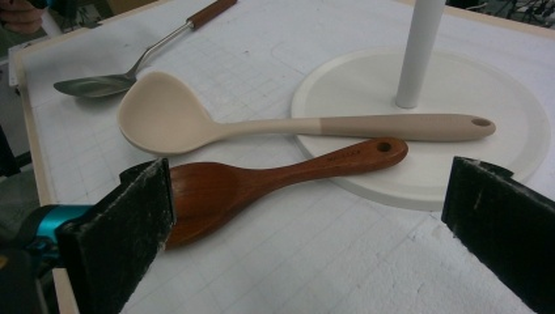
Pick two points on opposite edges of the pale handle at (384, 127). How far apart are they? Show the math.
Physical span ≈ 21.6 cm
Opposite edges: (221, 127), (495, 127)
Span in the image = 495 − 221 = 274 px
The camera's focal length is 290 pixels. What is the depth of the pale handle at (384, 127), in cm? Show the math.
Distance from the camera = focal length × physical span / span in the image = 290 × 21.6 / 274 = 22.9 cm
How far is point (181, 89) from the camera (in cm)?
26.9
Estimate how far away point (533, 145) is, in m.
0.207
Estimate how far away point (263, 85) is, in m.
0.320
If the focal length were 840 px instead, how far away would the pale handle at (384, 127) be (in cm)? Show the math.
Distance from the camera = focal length × physical span / span in the image = 840 × 21.6 / 274 = 66.2 cm
